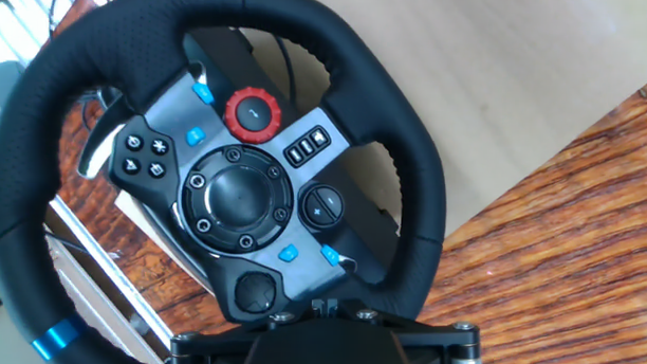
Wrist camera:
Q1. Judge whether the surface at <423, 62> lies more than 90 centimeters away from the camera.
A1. nope

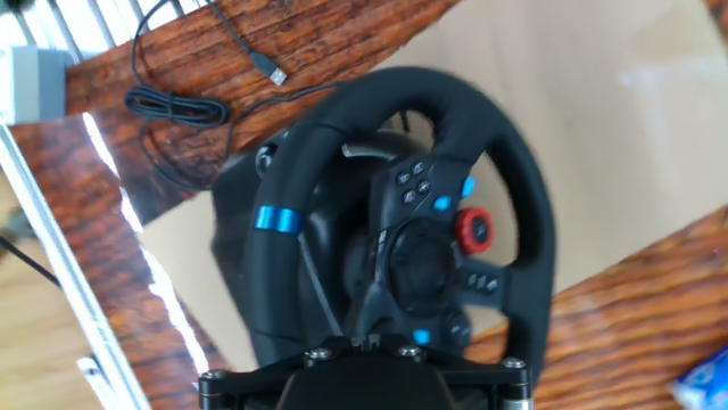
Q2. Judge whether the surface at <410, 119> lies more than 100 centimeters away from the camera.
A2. nope

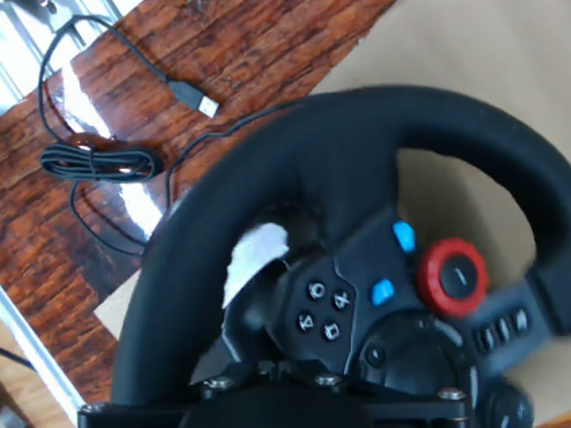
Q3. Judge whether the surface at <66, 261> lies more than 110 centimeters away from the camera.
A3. nope

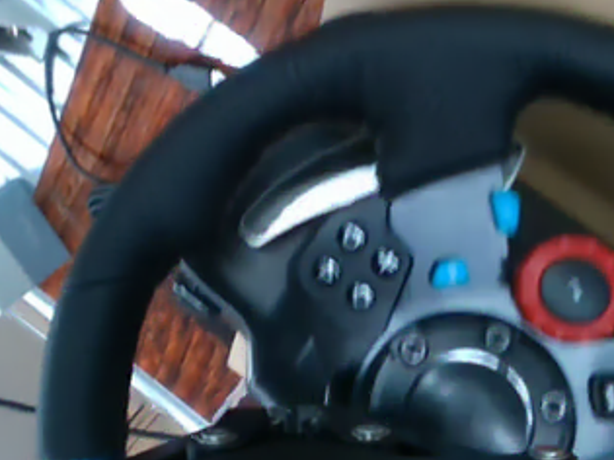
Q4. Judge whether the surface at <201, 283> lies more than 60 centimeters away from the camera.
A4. nope

